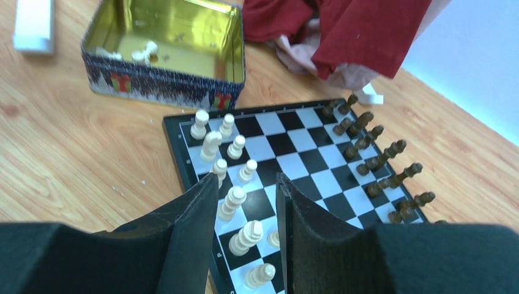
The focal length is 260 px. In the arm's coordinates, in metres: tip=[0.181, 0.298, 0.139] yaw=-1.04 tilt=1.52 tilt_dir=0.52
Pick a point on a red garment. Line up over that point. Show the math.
Red garment: pixel (368, 27)
Spot straight below the gripper: (207, 244)
Gap right in the image ≈ 0.120 m
Gap up in the image ≈ 0.190 m
Image right, in the arm's axes = (cos(yaw), sin(yaw)) = (cos(-1.04), sin(-1.04)) = (0.506, -0.862)
Image up, in the arm's axes = (-sin(yaw), cos(yaw)) = (0.862, 0.506)
Move = gap right × image right + gap up × image up = 0.120 × (0.506, -0.862) + 0.190 × (0.862, 0.506) = (0.225, -0.007) m
New position = tip + move = (0.181, 0.298) + (0.225, -0.007) = (0.406, 0.291) m
Length of the move = √(0.225² + (-0.007)²) = 0.225 m
Already lined up (within 0.02 m)? 0.225 ≥ 0.02, so no
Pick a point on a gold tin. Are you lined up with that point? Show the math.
Gold tin: pixel (190, 76)
Spot straight below the gripper: (207, 244)
Gap right in the image ≈ -0.048 m
Gap up in the image ≈ 0.153 m
Image right, in the arm's axes = (cos(yaw), sin(yaw)) = (cos(-1.04), sin(-1.04)) = (0.506, -0.862)
Image up, in the arm's axes = (-sin(yaw), cos(yaw)) = (0.862, 0.506)
Move = gap right × image right + gap up × image up = -0.048 × (0.506, -0.862) + 0.153 × (0.862, 0.506) = (0.108, 0.119) m
New position = tip + move = (0.181, 0.298) + (0.108, 0.119) = (0.289, 0.417) m
Length of the move = √(0.108² + 0.119²) = 0.161 m
Lined up (within 0.02 m)? 0.161 ≥ 0.02, so no
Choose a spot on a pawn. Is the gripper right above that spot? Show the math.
Pawn: pixel (245, 174)
Spot straight below the gripper: (207, 244)
Gap right in the image ≈ 0.026 m
Gap up in the image ≈ 0.065 m
Image right, in the arm's axes = (cos(yaw), sin(yaw)) = (cos(-1.04), sin(-1.04)) = (0.506, -0.862)
Image up, in the arm's axes = (-sin(yaw), cos(yaw)) = (0.862, 0.506)
Move = gap right × image right + gap up × image up = 0.026 × (0.506, -0.862) + 0.065 × (0.862, 0.506) = (0.069, 0.010) m
New position = tip + move = (0.181, 0.298) + (0.069, 0.010) = (0.250, 0.308) m
Length of the move = √(0.069² + 0.010²) = 0.070 m
Lined up (within 0.02 m)? 0.070 ≥ 0.02, so no
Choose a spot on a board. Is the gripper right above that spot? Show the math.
Board: pixel (294, 146)
Spot straight below the gripper: (207, 244)
Gap right in the image ≈ 0.091 m
Gap up in the image ≈ 0.123 m
Image right, in the arm's axes = (cos(yaw), sin(yaw)) = (cos(-1.04), sin(-1.04)) = (0.506, -0.862)
Image up, in the arm's axes = (-sin(yaw), cos(yaw)) = (0.862, 0.506)
Move = gap right × image right + gap up × image up = 0.091 × (0.506, -0.862) + 0.123 × (0.862, 0.506) = (0.152, -0.016) m
New position = tip + move = (0.181, 0.298) + (0.152, -0.016) = (0.333, 0.282) m
Length of the move = √(0.152² + (-0.016)²) = 0.153 m
Lined up (within 0.02 m)? 0.153 ≥ 0.02, so no
